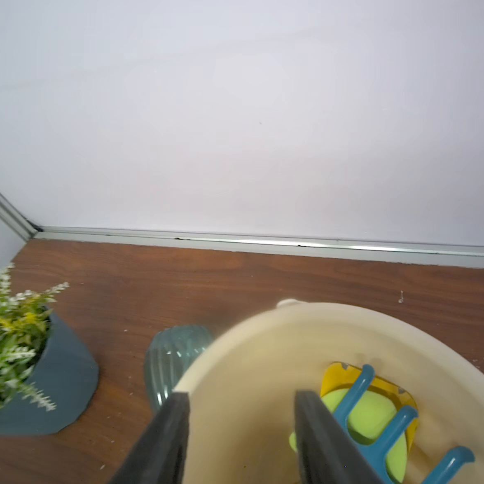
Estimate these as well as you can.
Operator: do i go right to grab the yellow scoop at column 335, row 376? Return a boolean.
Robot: True
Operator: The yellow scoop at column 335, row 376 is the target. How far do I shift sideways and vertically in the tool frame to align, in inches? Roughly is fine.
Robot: Right: 3 inches, down: 3 inches.
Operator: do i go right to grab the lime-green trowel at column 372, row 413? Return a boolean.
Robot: True
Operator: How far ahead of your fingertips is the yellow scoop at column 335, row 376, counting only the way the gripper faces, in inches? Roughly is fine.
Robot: 3 inches.
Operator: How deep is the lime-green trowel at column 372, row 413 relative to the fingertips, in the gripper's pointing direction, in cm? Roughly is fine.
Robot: 5 centimeters.
